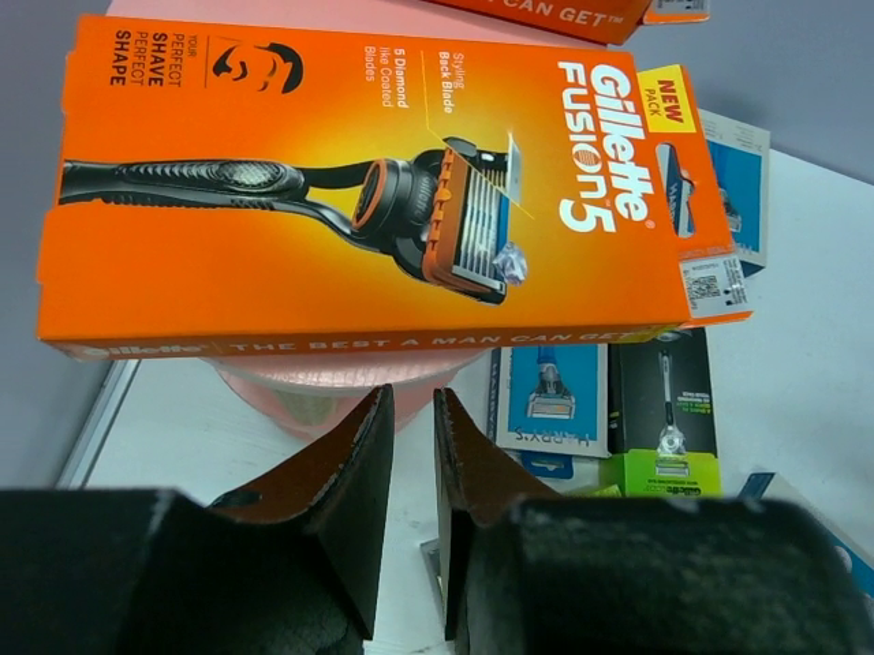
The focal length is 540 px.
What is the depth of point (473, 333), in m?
0.153
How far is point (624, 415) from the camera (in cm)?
50.9
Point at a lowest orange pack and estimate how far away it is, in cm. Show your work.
Pixel: (275, 190)
Endpoints: (58, 187), (717, 187)
Span in pixels = 717 - 58 = 659 px
Physical span ≈ 19.7 cm
Distance from the camera = focal length · physical span / span in pixels = 540 · 19.7 / 659 = 16.1 cm
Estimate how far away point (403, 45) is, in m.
0.170
